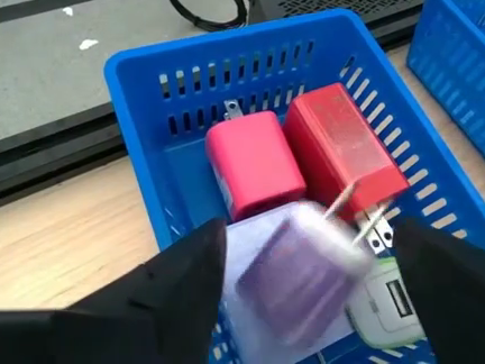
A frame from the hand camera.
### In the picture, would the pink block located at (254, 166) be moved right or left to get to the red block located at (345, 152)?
Right

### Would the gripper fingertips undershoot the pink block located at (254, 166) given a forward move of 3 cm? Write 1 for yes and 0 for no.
1

